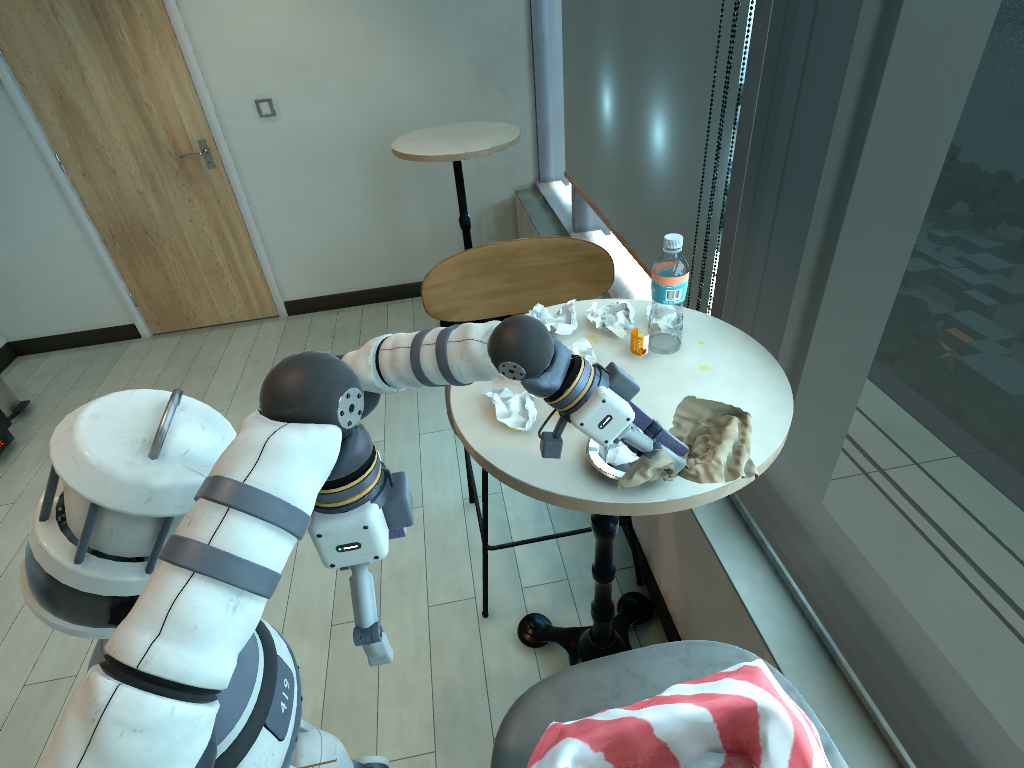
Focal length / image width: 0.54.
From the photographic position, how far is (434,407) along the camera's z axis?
2.749m

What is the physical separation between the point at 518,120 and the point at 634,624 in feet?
8.765

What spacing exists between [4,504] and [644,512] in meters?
2.903

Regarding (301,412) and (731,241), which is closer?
(301,412)

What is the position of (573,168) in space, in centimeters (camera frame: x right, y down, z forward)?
(25.8, -90.5, 238.7)

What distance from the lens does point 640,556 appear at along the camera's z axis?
6.195ft

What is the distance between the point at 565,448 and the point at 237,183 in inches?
118.19

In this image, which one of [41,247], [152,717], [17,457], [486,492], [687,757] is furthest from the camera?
[41,247]

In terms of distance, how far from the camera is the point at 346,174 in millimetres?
3212

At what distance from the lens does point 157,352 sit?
3395mm

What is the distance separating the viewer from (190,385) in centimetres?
307.8

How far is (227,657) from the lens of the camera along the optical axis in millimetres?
318

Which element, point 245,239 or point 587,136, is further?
point 245,239

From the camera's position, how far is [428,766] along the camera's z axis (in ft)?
4.947

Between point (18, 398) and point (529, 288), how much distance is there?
3.114 metres

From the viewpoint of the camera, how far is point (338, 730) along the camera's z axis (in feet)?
5.245

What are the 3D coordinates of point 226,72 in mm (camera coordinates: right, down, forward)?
(-1428, -1558, 2843)

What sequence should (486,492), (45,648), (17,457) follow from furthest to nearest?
1. (17,457)
2. (45,648)
3. (486,492)

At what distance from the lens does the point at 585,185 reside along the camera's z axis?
224.5cm

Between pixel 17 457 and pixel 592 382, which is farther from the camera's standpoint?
pixel 17 457

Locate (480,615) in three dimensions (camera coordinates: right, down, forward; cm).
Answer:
(-10.2, 75.2, 184.7)

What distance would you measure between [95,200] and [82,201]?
0.215ft

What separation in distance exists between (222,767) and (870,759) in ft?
3.207
